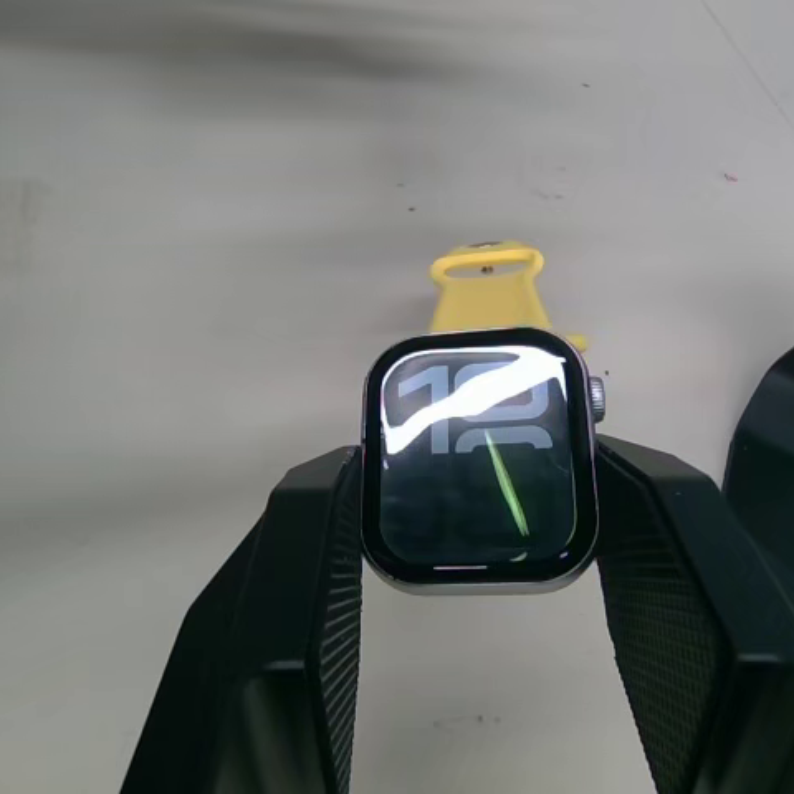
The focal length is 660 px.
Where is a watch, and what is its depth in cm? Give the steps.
Position in the image: (478, 417)
Edge pixels: (479, 590), (484, 331)
Apparent span = √((484 - 479)² + (590 - 331)²) = 259 px
True span ≈ 3.8 cm
Distance = focal length · true span / apparent span = 660 · 3.8 / 259 = 9.7 cm
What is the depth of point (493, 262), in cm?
16.9
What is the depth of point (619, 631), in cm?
8.9
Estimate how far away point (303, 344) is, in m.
0.22
